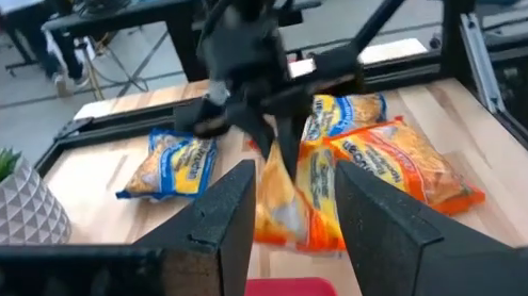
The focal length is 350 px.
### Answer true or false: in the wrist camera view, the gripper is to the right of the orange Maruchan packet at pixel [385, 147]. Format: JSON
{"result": "false"}

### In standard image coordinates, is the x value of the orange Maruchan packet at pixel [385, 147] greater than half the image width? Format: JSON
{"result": "yes"}

